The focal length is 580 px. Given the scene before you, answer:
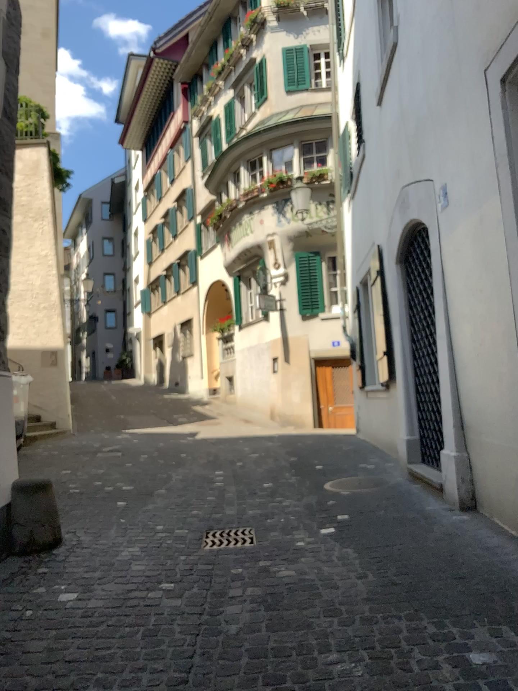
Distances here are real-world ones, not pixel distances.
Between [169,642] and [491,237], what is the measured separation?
9.35ft

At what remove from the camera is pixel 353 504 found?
4824 millimetres

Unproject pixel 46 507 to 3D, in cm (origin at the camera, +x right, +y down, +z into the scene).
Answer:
(-150, 115, 407)

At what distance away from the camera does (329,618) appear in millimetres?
2738

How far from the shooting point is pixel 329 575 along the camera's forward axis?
3277mm

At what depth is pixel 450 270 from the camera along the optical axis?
4.33 m

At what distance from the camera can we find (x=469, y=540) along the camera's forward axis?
368 cm

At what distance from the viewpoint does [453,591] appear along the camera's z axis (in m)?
2.92

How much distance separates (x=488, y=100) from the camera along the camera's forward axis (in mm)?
3451

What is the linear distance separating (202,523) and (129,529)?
1.80 feet

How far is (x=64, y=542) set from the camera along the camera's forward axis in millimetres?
4078

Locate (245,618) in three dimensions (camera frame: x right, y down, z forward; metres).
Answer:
(-0.07, 1.32, 2.80)

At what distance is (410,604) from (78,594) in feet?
5.76

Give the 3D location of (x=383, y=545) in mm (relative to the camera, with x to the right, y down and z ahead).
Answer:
(785, 1287, 3715)

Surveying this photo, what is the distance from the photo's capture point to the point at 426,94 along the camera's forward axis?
471 cm
